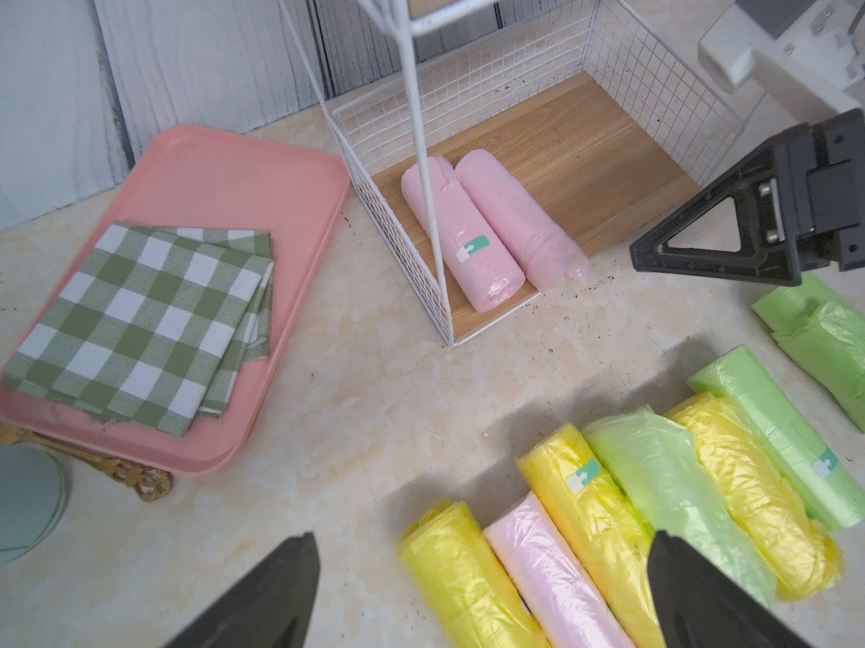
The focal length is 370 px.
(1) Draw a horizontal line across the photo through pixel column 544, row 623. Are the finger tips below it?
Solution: No.
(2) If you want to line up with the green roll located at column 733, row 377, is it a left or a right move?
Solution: I'm going with right.
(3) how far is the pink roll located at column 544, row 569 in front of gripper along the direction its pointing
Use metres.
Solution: About 0.083 m, forward only.
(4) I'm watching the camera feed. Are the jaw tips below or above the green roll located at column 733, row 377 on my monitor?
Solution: The jaw tips appear below the green roll located at column 733, row 377 in the image.
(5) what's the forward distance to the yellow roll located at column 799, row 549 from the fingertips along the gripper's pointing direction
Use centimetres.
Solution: That'd be 9.0 cm.
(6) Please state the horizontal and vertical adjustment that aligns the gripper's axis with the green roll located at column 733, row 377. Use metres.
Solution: Move the gripper 0.196 m right and 0.058 m down.
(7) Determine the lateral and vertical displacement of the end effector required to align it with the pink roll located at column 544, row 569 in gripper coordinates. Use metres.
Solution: In gripper coordinates, pointing the fingers straight at the pink roll located at column 544, row 569 calls for a shift of 0.045 m right and 0.137 m down.
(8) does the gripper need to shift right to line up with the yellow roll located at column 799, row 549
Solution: yes
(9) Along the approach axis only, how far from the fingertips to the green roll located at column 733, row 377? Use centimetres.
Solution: I'd say 17.1 cm.
